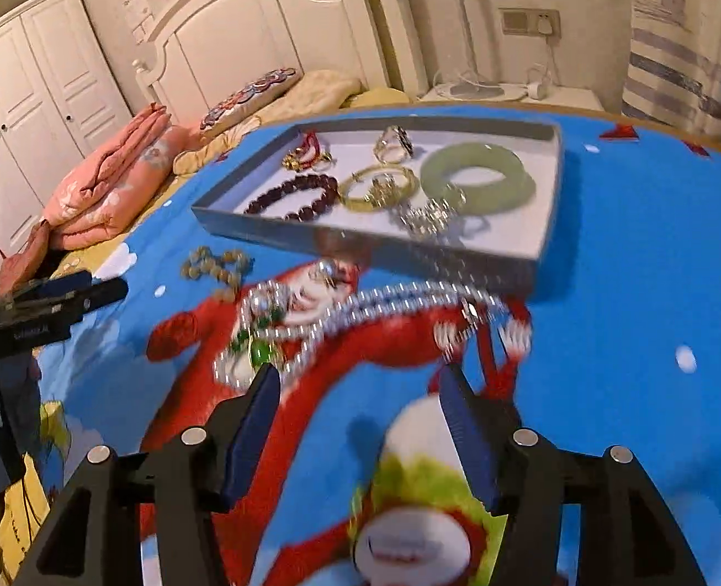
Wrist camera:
Let me know the depth of point (459, 122). Measure in centimetres. Number only.
27.0
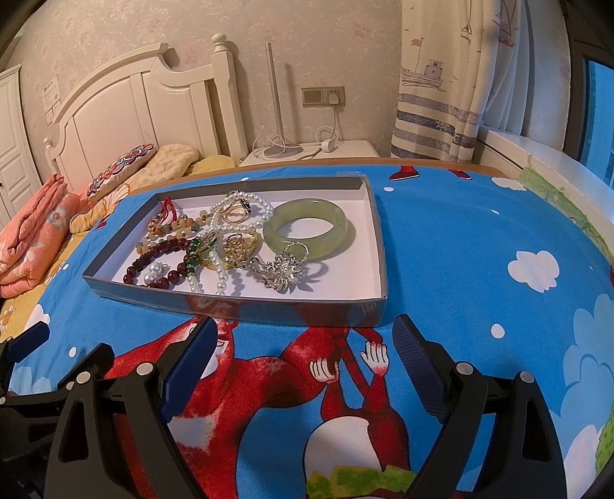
Let me know the depth of point (385, 101). Measure in centimetres. Number only.
84.1
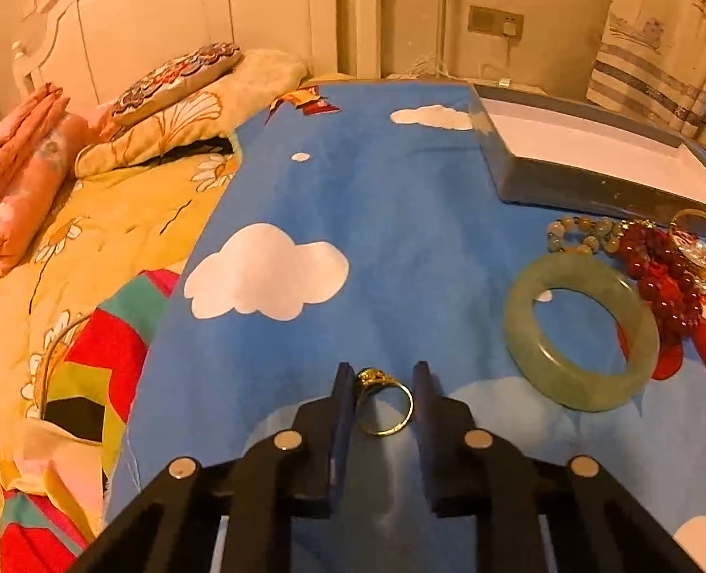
Let me know the depth of point (604, 158). Measure in centimetres. Number only.
25.0
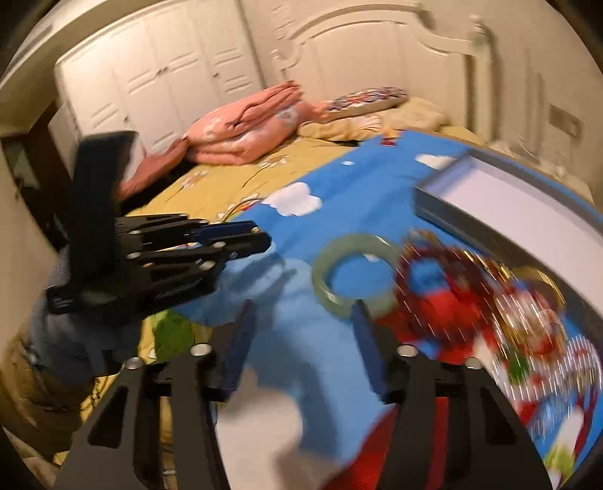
Let me know the depth of point (140, 150). Measure in centimetres. Number only.
148.6
